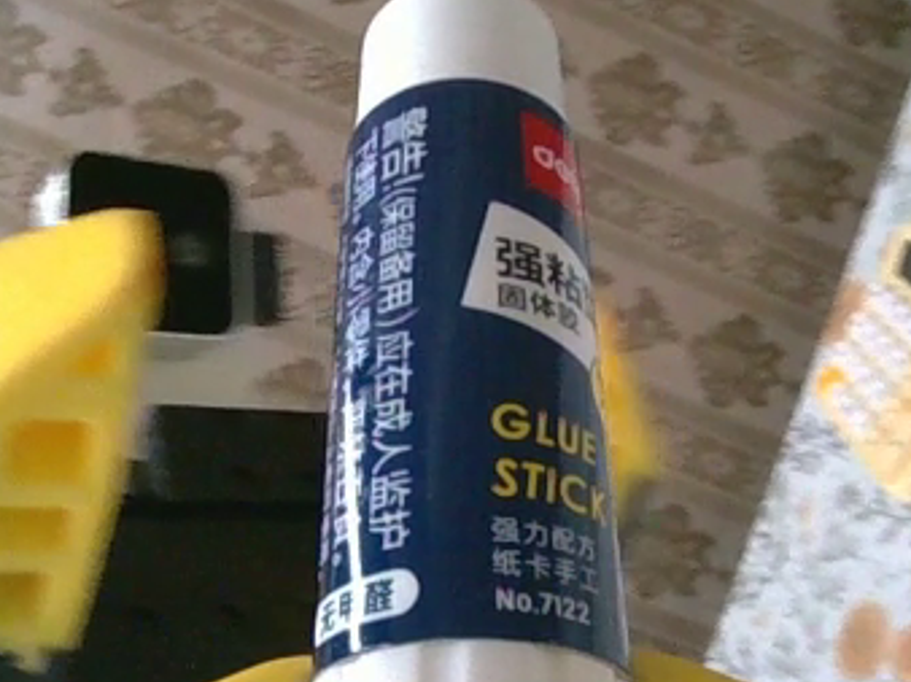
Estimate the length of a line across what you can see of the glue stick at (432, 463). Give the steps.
Physical span ≈ 2.3 cm
Edges: (327, 466), (607, 460)
Span in pixels = sqrt((607 - 327)^2 + (466 - 460)^2) = 280 px
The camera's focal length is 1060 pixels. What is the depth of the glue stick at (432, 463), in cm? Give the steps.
Distance from the camera = focal length * physical span / span in pixels = 1060 * 2.3 / 280 = 8.7 cm
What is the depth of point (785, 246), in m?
0.75
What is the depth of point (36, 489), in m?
0.14
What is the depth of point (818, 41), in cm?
76.0
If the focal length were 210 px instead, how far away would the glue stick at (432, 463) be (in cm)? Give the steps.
Distance from the camera = focal length * physical span / span in pixels = 210 * 2.3 / 280 = 1.7 cm
